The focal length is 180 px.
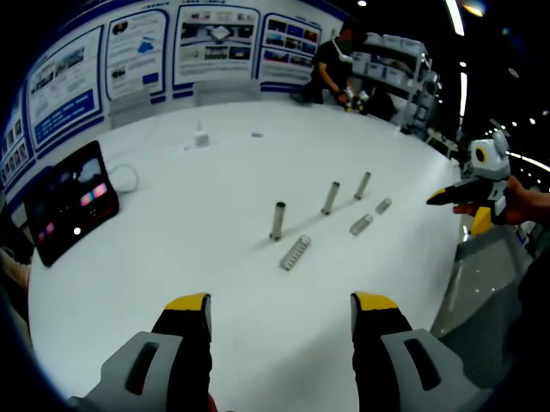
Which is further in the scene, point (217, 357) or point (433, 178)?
point (433, 178)

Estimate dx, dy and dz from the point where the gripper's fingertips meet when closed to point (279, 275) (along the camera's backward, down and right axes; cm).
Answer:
(-8.4, 1.7, -0.1)

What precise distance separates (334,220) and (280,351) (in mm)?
205

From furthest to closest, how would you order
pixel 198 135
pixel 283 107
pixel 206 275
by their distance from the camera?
1. pixel 283 107
2. pixel 198 135
3. pixel 206 275

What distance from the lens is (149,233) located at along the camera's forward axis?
21.2 centimetres

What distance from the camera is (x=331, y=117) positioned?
88.5 centimetres

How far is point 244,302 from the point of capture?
170 millimetres

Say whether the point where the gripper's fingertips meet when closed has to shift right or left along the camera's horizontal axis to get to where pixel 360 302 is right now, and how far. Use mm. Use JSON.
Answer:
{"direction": "right", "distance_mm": 45}

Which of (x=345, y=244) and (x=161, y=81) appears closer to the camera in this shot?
(x=345, y=244)

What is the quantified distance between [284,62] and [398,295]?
260.5 cm

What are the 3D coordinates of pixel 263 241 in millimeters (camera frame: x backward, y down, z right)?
(-233, 41, -19)

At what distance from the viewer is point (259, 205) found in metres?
0.283

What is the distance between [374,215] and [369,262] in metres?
0.110

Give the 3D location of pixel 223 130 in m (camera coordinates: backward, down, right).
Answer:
(-0.525, -0.257, -0.176)

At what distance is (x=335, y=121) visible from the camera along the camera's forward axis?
82.4 centimetres

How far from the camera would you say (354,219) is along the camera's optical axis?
286 mm

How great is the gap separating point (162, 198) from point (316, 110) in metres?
1.043

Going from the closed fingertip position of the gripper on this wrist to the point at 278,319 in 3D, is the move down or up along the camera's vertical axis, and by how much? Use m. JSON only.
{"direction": "down", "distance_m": 0.052}

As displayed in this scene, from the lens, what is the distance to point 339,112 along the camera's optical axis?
1.083m

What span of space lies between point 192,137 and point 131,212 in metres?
0.318

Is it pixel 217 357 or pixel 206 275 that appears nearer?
pixel 217 357

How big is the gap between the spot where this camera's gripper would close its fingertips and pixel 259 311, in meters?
0.070

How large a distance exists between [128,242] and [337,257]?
11.55 inches

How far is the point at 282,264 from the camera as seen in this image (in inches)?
8.19

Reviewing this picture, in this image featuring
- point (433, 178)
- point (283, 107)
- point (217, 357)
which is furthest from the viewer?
point (283, 107)

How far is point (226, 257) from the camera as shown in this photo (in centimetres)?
20.7

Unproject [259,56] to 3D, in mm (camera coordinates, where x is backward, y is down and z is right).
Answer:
(-1589, -1840, -224)
